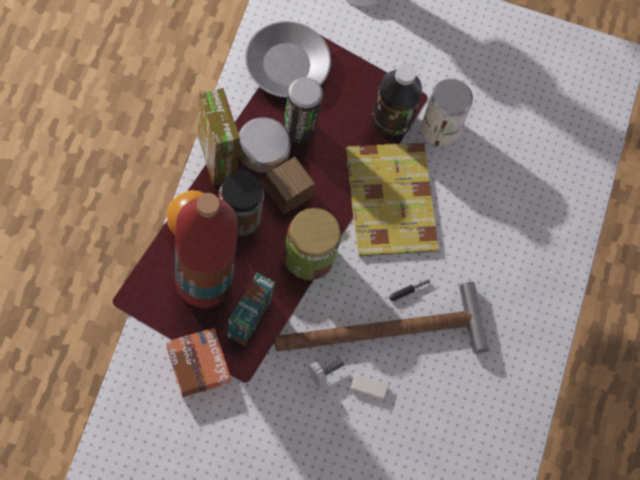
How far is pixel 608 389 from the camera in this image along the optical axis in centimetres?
313.3

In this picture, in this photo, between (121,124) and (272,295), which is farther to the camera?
(121,124)

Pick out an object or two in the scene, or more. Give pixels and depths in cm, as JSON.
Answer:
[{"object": "plug", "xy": [407, 290], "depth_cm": 235.0}, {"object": "box", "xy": [250, 309], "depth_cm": 224.2}]

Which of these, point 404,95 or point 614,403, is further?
point 614,403

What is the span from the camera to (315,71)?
2480 mm

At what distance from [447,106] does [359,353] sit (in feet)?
1.344

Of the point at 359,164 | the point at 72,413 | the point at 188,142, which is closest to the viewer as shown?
the point at 359,164

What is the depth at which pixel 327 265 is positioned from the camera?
231.1cm

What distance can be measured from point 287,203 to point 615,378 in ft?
3.579

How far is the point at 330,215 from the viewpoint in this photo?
7.470 ft

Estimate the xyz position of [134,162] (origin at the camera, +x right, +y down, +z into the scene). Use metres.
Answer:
(-0.398, -0.166, 3.225)

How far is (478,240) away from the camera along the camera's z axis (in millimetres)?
2406

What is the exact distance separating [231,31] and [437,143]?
3.418 feet

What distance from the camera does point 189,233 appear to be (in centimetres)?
209.4

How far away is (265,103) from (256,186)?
0.227 metres

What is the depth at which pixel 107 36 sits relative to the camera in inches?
131.13

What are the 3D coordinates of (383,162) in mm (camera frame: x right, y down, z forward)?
(103, -125, 2430)

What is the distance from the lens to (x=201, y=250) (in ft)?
6.901
